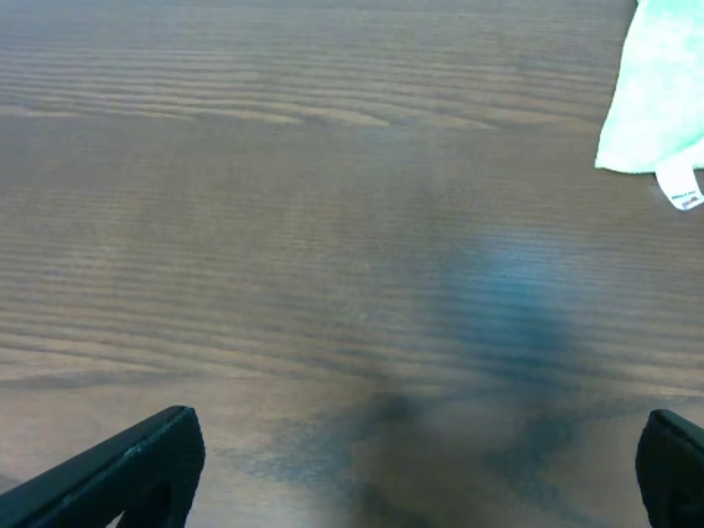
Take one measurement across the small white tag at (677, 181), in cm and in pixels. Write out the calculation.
Real span ≈ 3.6 cm
Endpoints: (660, 163), (700, 204)
Span in the image = √((700 − 660)² + (204 − 163)²) = 57 px
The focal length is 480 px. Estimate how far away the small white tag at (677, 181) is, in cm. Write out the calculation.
Depth = focal length × real span ÷ span in the image = 480 × 3.6 ÷ 57 = 30.3 cm
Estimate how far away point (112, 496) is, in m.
0.069
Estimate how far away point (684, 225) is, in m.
0.281
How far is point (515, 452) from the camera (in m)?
0.215
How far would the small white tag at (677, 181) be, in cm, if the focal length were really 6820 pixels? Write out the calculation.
Depth = focal length × real span ÷ span in the image = 6820 × 3.6 ÷ 57 = 430.7 cm
